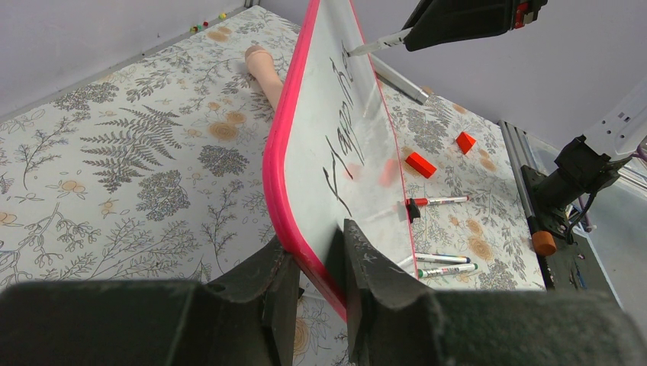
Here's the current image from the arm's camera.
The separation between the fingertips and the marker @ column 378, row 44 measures 21.1 cm.
